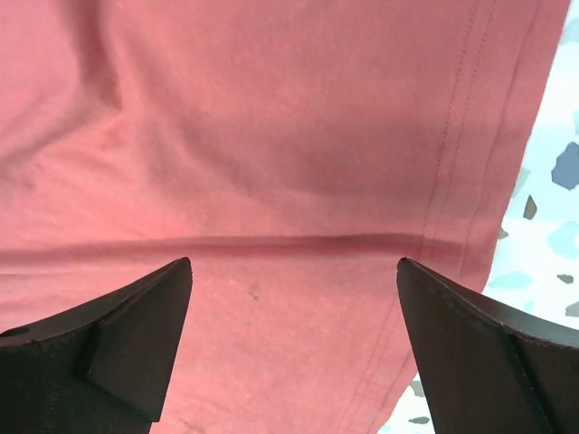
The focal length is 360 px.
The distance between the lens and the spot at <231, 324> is 25 cm.
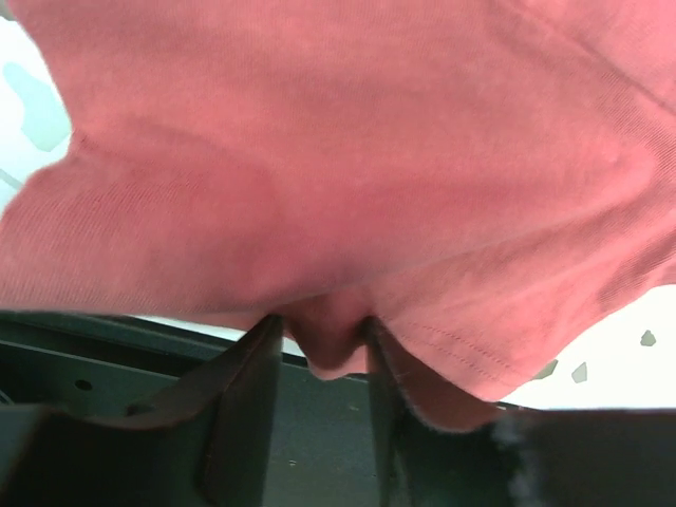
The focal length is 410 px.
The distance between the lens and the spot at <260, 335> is 12 cm.
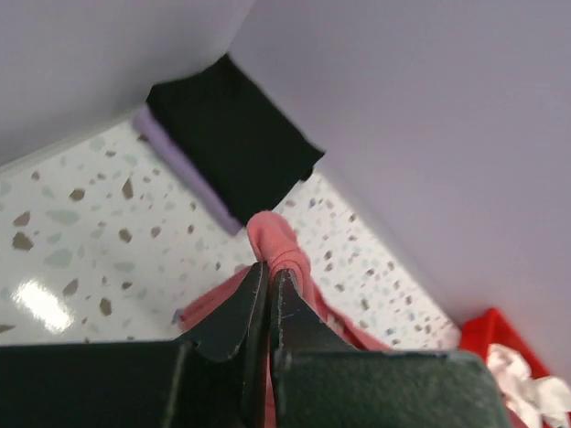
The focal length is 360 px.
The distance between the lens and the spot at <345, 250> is 68 cm.
